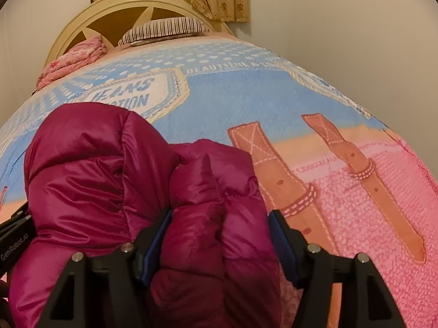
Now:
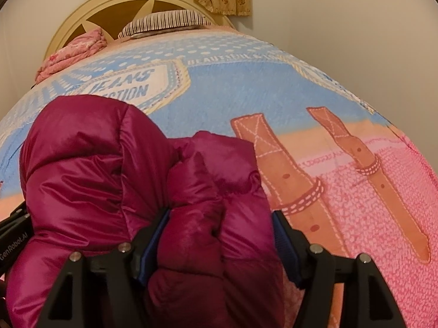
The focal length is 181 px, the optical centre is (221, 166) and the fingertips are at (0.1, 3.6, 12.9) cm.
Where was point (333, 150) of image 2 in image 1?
[327, 156]
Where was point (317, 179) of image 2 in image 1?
[310, 185]
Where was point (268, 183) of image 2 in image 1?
[262, 189]
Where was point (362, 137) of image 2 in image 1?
[356, 142]
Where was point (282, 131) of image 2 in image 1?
[278, 138]
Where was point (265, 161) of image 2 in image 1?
[260, 168]
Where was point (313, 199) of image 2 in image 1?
[305, 204]
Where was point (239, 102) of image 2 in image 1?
[236, 111]
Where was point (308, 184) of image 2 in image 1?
[301, 189]
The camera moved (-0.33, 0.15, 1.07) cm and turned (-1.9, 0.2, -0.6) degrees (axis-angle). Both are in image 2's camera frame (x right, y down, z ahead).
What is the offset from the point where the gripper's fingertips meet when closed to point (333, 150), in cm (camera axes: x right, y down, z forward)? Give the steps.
Match in image 1: (327, 156)
Lens distortion: too large to triangulate
Depth ≈ 18.3 cm
Right of the camera ≈ 13.3 cm
Down from the camera ≈ -2.0 cm
From the fingertips = (right, down, depth) - fingertips = (13.3, -2.0, 18.3) - (0.1, 3.6, 12.9) = (13.2, -5.6, 5.4) cm
Would the fingertips close on that exact spot? no
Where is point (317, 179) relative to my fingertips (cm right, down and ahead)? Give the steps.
Match in image 1: (310, 185)
Lens distortion: too large to triangulate
Depth ≈ 15.5 cm
Right of the camera ≈ 9.2 cm
Down from the camera ≈ 1.2 cm
From the fingertips = (right, down, depth) - fingertips = (9.2, 1.2, 15.5) - (0.1, 3.6, 12.9) = (9.1, -2.4, 2.6) cm
Would the fingertips close on that exact spot? no
